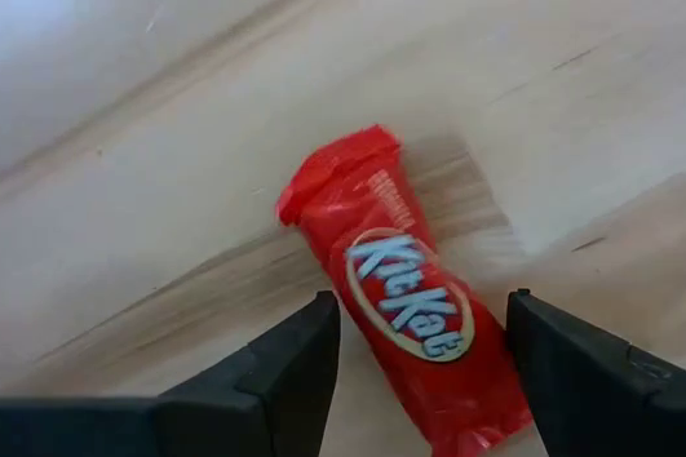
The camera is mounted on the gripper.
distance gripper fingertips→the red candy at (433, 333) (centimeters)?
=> 1.2 centimeters.
